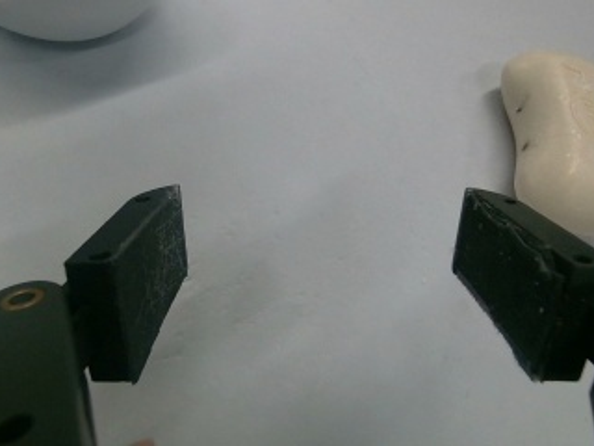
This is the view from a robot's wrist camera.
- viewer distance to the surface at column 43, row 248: 13.2 cm.
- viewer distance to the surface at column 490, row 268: 9.3 cm.
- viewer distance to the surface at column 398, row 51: 21.1 cm.
